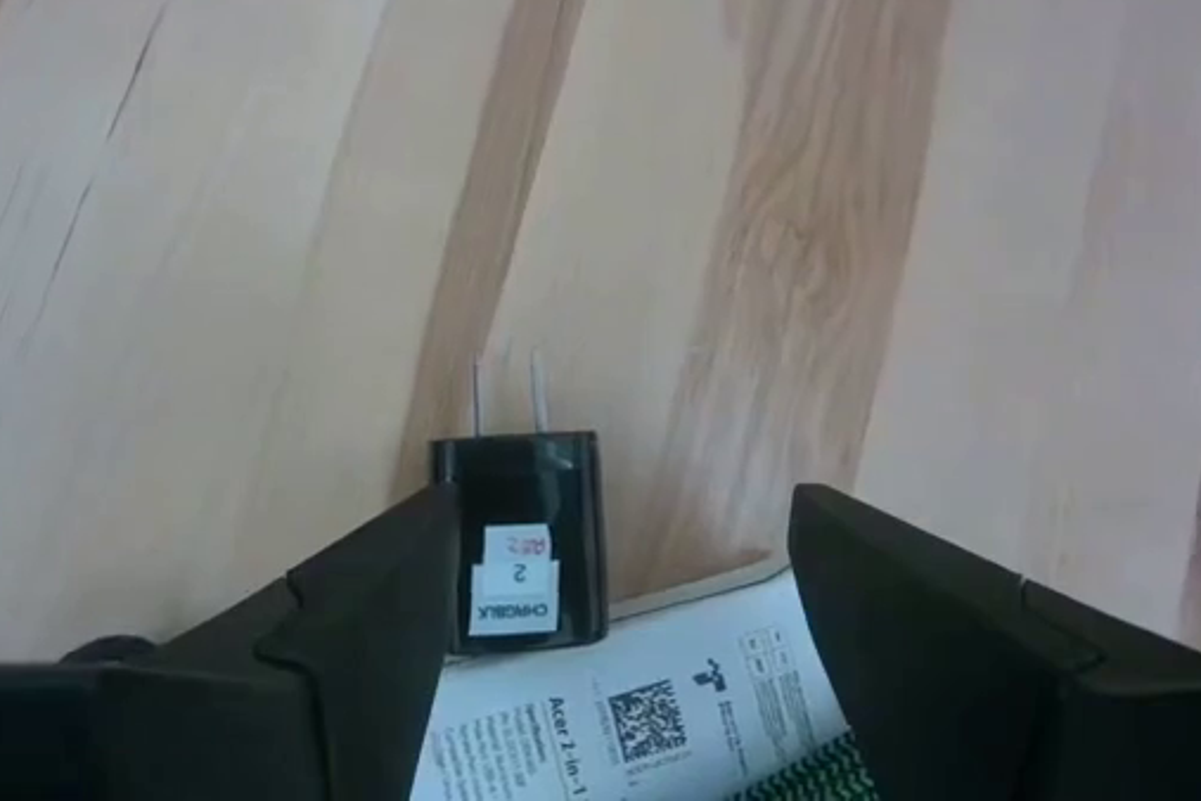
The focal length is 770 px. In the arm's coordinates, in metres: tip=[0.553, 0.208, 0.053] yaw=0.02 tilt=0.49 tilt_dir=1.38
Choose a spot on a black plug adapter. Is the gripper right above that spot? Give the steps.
Black plug adapter: pixel (517, 543)
Where the gripper would land: (596, 501)
Offset right in the picture ≈ -0.014 m
Offset up in the picture ≈ -0.008 m
Picture right, in the arm's axes = (cos(yaw), sin(yaw)) = (cos(0.02), sin(0.02)) = (1.000, 0.020)
Picture up, in the arm's axes = (-sin(yaw), cos(yaw)) = (-0.020, 1.000)
Move = offset right × picture right + offset up × picture up = -0.014 × (1.000, 0.020) + (-0.008) × (-0.020, 1.000) = (-0.014, -0.008) m
Goal = tip + move = (0.553, 0.208) + (-0.014, -0.008) = (0.539, 0.200) m
Distance to move = √((-0.014)² + (-0.008)²) = 0.016 m
Lined up (within 0.02 m)? 0.016 < 0.02, so yes
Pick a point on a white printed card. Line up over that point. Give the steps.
White printed card: pixel (671, 707)
Where the gripper would land: (596, 501)
Offset right in the picture ≈ 0.017 m
Offset up in the picture ≈ -0.040 m
Picture right, in the arm's axes = (cos(yaw), sin(yaw)) = (cos(0.02), sin(0.02)) = (1.000, 0.020)
Picture up, in the arm's axes = (-sin(yaw), cos(yaw)) = (-0.020, 1.000)
Move = offset right × picture right + offset up × picture up = 0.017 × (1.000, 0.020) + (-0.040) × (-0.020, 1.000) = (0.018, -0.040) m
Goal = tip + move = (0.553, 0.208) + (0.018, -0.040) = (0.571, 0.168) m
Distance to move = √(0.018² + (-0.040)²) = 0.044 m
Lined up before moving (within 0.02 m)? 0.044 ≥ 0.02, so no
